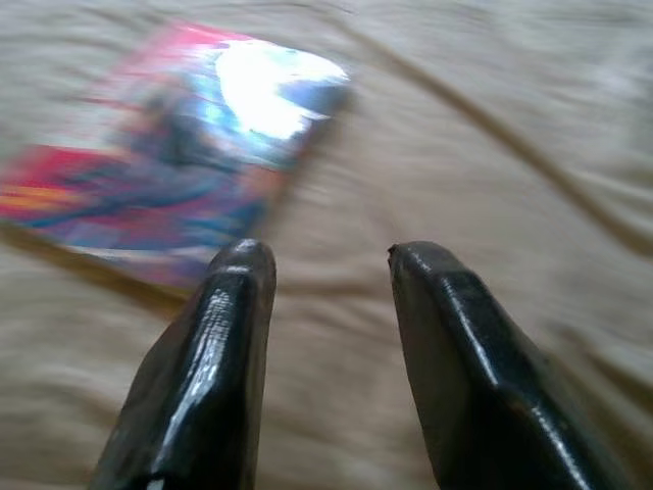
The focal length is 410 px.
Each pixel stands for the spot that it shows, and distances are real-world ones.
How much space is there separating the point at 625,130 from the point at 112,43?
337mm

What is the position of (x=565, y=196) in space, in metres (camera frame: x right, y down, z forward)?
(0.122, -0.024, 0.201)

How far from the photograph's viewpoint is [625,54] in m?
0.246

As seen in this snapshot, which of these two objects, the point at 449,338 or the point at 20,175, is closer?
the point at 449,338

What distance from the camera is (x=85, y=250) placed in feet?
0.661

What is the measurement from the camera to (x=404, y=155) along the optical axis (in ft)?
0.719

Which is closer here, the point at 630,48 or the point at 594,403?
the point at 594,403

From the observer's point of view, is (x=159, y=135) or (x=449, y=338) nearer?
(x=449, y=338)

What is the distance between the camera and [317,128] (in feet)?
0.753

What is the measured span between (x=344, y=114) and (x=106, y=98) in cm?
15.5

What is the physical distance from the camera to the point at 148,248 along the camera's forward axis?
196 millimetres

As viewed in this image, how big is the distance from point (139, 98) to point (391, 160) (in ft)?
0.540

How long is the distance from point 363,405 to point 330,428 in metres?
0.017

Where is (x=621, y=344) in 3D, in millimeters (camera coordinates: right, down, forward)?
(123, 41, 163)

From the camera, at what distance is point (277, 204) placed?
0.672ft

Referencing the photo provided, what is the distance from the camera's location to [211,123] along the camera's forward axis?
23.4cm

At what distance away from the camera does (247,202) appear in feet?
0.671
